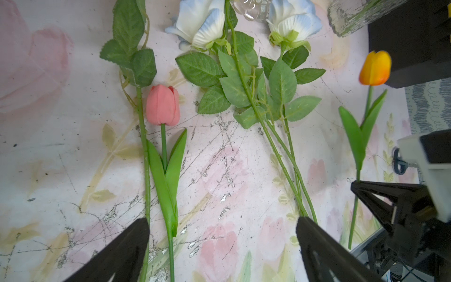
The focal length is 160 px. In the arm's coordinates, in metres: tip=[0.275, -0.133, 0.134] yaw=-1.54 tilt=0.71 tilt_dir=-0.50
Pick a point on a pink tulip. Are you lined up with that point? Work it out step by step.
Pink tulip: pixel (163, 107)
Where the gripper would land, going straight down: (186, 190)
Gap right in the picture ≈ -0.032 m
Gap up in the picture ≈ 0.090 m
Picture right, in the arm's axes = (cos(yaw), sin(yaw)) = (cos(-1.54), sin(-1.54)) = (0.031, -1.000)
Picture up, in the arm's axes = (-sin(yaw), cos(yaw)) = (1.000, 0.031)
Move = gap right × picture right + gap up × picture up = -0.032 × (0.031, -1.000) + 0.090 × (1.000, 0.031) = (0.089, 0.035) m
Target = tip + move = (0.275, -0.133) + (0.089, 0.035) = (0.364, -0.098) m
Length of the move = √(0.089² + 0.035²) = 0.096 m
Lined up (within 0.02 m)? 0.096 ≥ 0.02, so no
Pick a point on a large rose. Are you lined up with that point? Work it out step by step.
Large rose: pixel (199, 24)
Where the gripper would land, going straight down: (186, 190)
Gap right in the picture ≈ 0.001 m
Gap up in the picture ≈ 0.178 m
Picture right, in the arm's axes = (cos(yaw), sin(yaw)) = (cos(-1.54), sin(-1.54)) = (0.031, -1.000)
Picture up, in the arm's axes = (-sin(yaw), cos(yaw)) = (1.000, 0.031)
Move = gap right × picture right + gap up × picture up = 0.001 × (0.031, -1.000) + 0.178 × (1.000, 0.031) = (0.178, 0.005) m
Target = tip + move = (0.275, -0.133) + (0.178, 0.005) = (0.453, -0.128) m
Length of the move = √(0.178² + 0.005²) = 0.178 m
Lined up (within 0.02 m)? 0.178 ≥ 0.02, so no
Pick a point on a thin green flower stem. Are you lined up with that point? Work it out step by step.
Thin green flower stem: pixel (141, 119)
Where the gripper would land, going straight down: (186, 190)
Gap right in the picture ≈ -0.054 m
Gap up in the picture ≈ 0.080 m
Picture right, in the arm's axes = (cos(yaw), sin(yaw)) = (cos(-1.54), sin(-1.54)) = (0.031, -1.000)
Picture up, in the arm's axes = (-sin(yaw), cos(yaw)) = (1.000, 0.031)
Move = gap right × picture right + gap up × picture up = -0.054 × (0.031, -1.000) + 0.080 × (1.000, 0.031) = (0.078, 0.056) m
Target = tip + move = (0.275, -0.133) + (0.078, 0.056) = (0.353, -0.077) m
Length of the move = √(0.078² + 0.056²) = 0.096 m
Lined up (within 0.02 m)? 0.096 ≥ 0.02, so no
